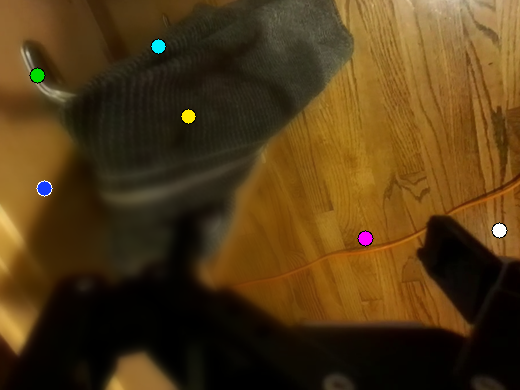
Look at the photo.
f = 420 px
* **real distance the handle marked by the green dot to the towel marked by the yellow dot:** 70 millimetres
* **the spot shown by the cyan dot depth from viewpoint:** 219 millimetres
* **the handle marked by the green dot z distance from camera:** 178 millimetres
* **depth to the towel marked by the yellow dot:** 212 millimetres
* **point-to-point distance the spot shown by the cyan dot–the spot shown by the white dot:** 1047 millimetres
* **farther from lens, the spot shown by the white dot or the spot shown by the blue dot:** The spot shown by the white dot
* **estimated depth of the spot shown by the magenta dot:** 1128 millimetres
